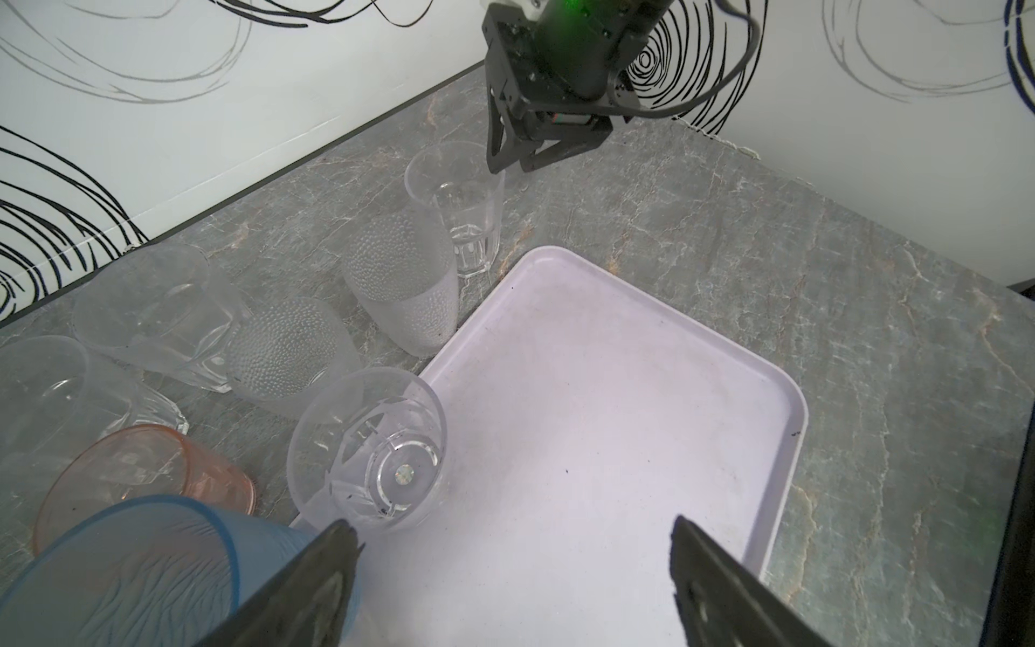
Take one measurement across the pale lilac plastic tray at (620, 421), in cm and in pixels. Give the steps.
Real size ~ 23.5 cm
Edges: (449, 438), (772, 543)
Size in pixels = sqrt((772 - 449)**2 + (543 - 438)**2) = 340 px
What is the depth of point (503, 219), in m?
0.404
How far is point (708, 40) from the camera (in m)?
0.470
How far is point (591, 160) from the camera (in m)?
0.452
